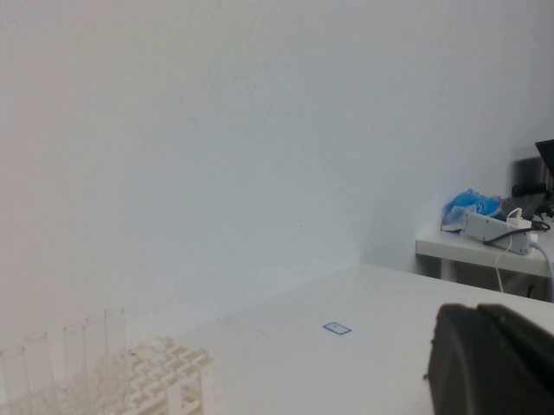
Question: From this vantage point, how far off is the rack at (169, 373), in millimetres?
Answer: 385 mm

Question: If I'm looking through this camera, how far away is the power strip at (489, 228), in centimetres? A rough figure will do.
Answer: 81 cm

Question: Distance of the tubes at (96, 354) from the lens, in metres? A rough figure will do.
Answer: 0.34 m

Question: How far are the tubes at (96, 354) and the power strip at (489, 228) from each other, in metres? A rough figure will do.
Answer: 0.65 m

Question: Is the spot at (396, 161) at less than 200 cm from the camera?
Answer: yes

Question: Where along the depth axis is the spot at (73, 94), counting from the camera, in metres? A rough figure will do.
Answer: 0.44 m

